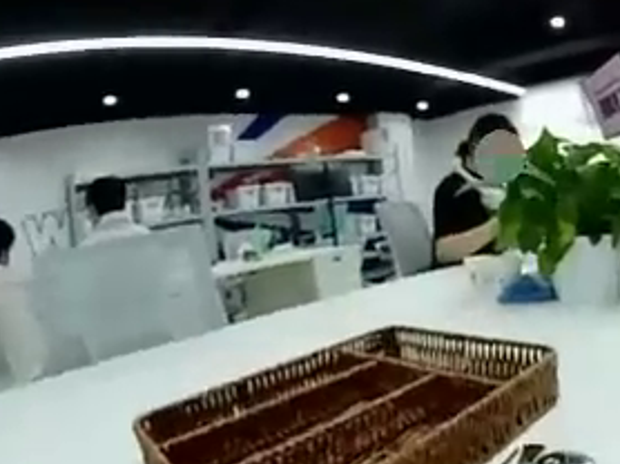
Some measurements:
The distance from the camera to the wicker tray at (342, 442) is 34.5 cm.
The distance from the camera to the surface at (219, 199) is 474.9 cm.
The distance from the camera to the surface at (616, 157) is 64.0 cm.
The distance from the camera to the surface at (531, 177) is 72.7 cm.
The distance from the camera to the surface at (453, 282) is 117.0 cm.
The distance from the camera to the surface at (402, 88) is 557.5 cm.
